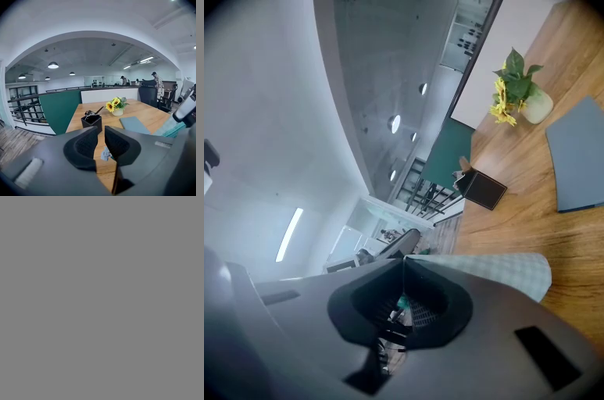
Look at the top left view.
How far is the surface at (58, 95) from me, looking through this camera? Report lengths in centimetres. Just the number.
78.2
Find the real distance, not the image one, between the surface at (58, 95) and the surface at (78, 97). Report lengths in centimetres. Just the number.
31.3
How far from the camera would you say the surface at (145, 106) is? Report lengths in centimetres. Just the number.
61.3
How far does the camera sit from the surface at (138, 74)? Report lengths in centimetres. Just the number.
431.1
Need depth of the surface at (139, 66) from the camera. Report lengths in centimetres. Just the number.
410.6
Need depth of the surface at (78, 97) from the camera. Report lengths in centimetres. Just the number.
88.9
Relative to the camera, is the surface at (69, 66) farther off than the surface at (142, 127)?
Yes
